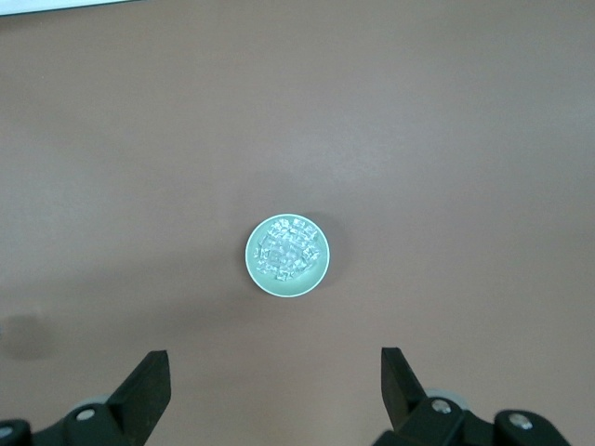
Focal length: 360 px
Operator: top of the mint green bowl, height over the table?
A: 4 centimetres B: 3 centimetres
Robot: A
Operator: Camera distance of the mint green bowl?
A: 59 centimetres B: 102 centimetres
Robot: A
